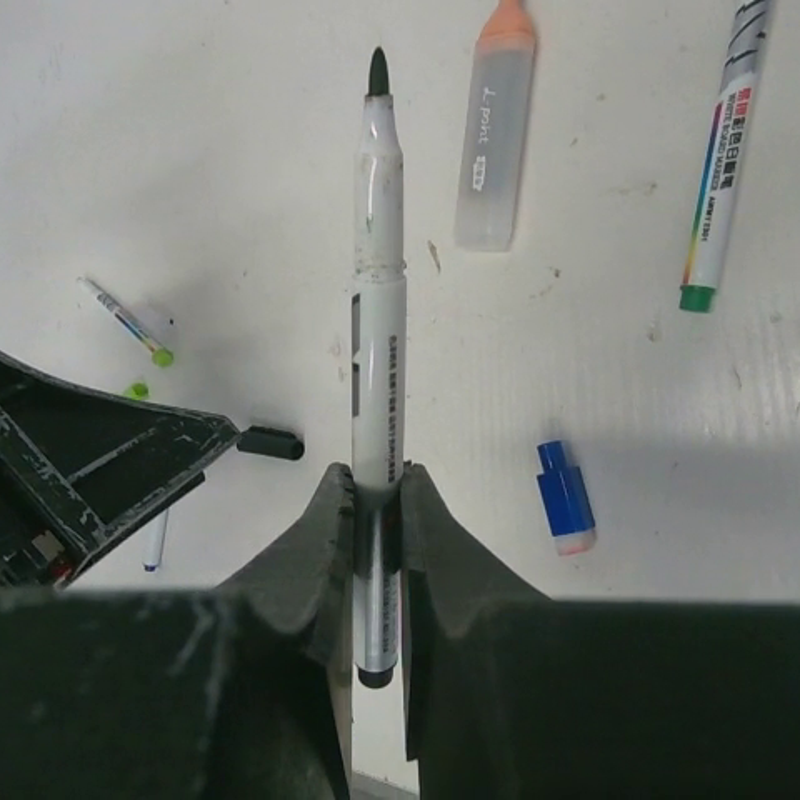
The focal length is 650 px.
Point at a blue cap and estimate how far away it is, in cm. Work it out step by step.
Position in the image: (564, 495)
Opposite edges: (549, 442), (579, 551)
Apparent size = sqrt((579 - 549)^2 + (551 - 442)^2) = 113 px
Real size: about 3.9 cm
Depth = focal length * real size / apparent size = 650 * 3.9 / 113 = 22.4 cm
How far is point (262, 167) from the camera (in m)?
0.345
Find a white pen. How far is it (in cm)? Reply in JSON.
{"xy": [379, 295], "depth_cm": 11.2}
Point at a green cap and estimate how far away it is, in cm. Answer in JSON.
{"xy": [697, 299], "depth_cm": 20.2}
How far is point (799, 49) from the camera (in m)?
0.191
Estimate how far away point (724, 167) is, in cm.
19.6
